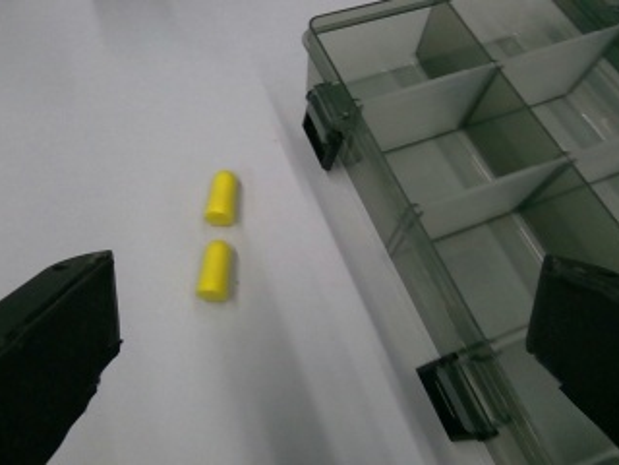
(1) Distance from camera to point [416, 245]: does it exceed 9 cm?
Solution: yep
(2) Is the gap between the camera and point [229, 332] smaller than 30 cm?
Solution: yep
(3) Using depth, how far is point [115, 62] from point [416, 245]? Tell me briefly.
Solution: roughly 18.8 cm
